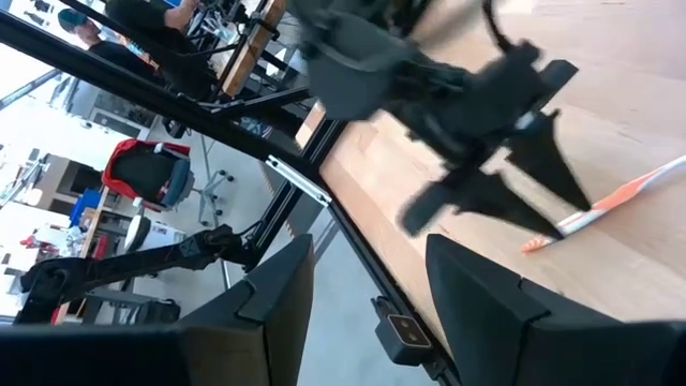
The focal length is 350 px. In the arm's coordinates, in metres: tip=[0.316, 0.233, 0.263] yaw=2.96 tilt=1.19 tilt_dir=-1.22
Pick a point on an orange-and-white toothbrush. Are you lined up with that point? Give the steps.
Orange-and-white toothbrush: at (629, 189)
Spot straight below the gripper: (650, 342)
Offset right in the picture ≈ 0.032 m, after correcting for the viewing angle (in raw pixels, the point is left of the landing spot)
Offset up in the picture ≈ 0.117 m
Picture right, in the arm's axes = (cos(yaw), sin(yaw)) = (cos(2.96), sin(2.96)) = (-0.984, 0.181)
Picture up, in the arm's axes = (-sin(yaw), cos(yaw)) = (-0.181, -0.984)
Move = offset right × picture right + offset up × picture up = 0.032 × (-0.984, 0.181) + 0.117 × (-0.181, -0.984) = (-0.053, -0.109) m
Goal = tip + move = (0.316, 0.233) + (-0.053, -0.109) = (0.263, 0.124) m
Length of the move = √((-0.053)² + (-0.109)²) = 0.121 m
Lined up (within 0.02 m)? 0.121 ≥ 0.02, so no
